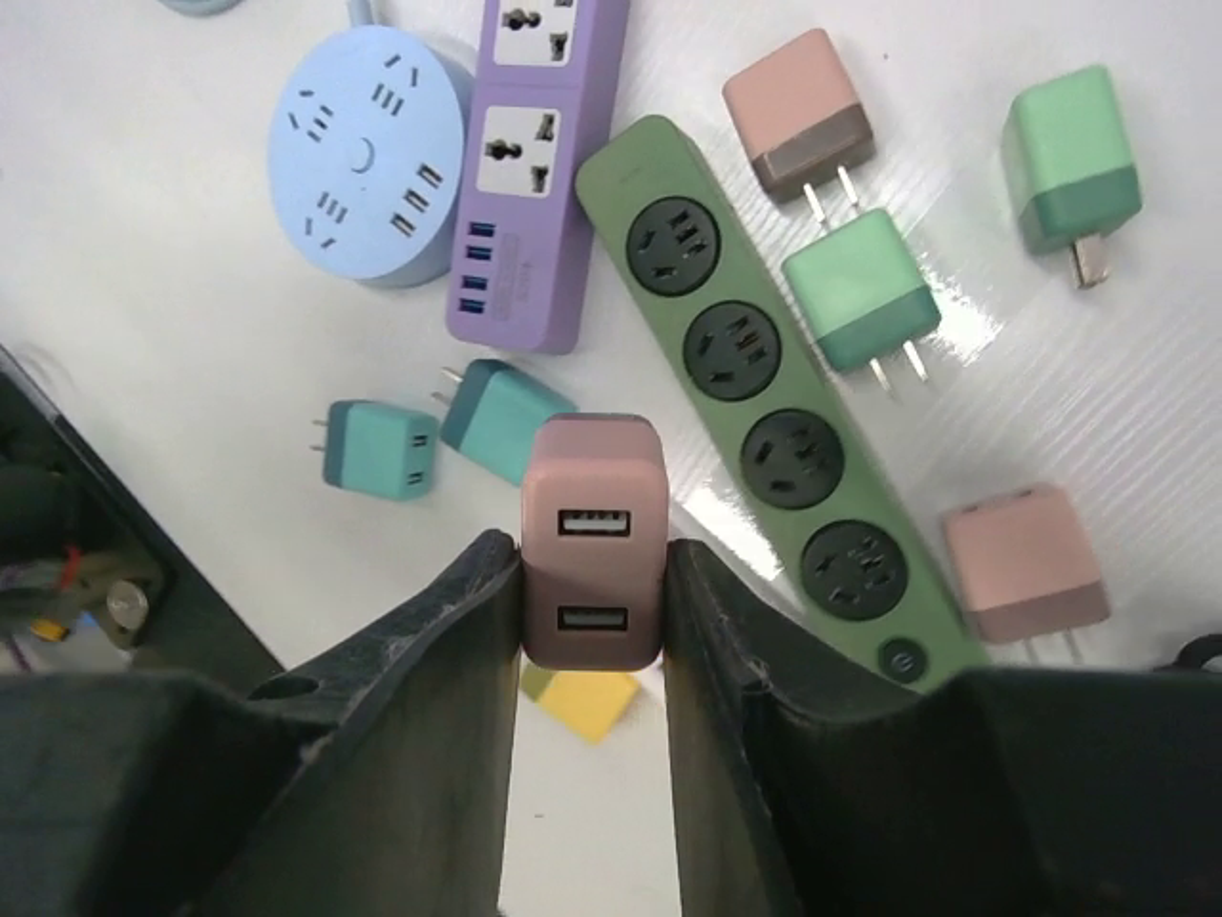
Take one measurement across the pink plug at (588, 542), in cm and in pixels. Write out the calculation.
Physical span ≈ 2.5 cm
Edges: (522, 542), (667, 542)
Apparent span = 667 − 522 = 145 px
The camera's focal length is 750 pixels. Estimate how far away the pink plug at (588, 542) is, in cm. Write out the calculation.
Depth = focal length × physical span / apparent span = 750 × 2.5 / 145 = 12.9 cm
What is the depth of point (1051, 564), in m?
0.244
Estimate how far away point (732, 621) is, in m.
0.095
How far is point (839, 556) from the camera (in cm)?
26.6
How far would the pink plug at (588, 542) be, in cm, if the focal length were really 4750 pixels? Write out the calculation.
Depth = focal length × physical span / apparent span = 4750 × 2.5 / 145 = 81.9 cm
